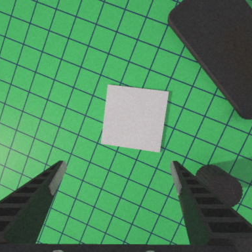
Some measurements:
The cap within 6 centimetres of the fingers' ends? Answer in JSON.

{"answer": false}

